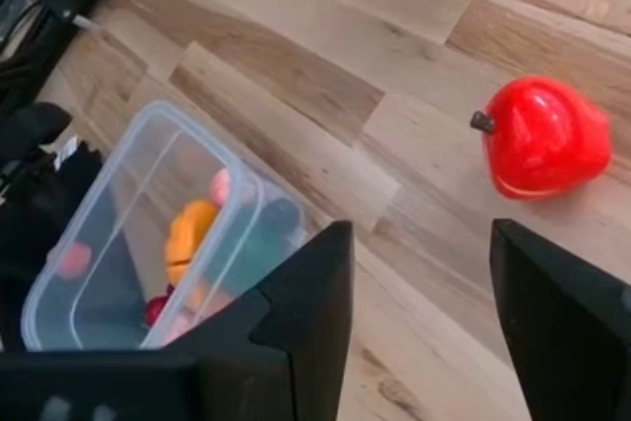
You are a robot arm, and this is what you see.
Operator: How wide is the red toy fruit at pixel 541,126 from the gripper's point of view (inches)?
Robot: 2.2 inches or so.
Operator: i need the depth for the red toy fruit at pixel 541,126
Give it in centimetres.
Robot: Somewhere near 23.2 centimetres.
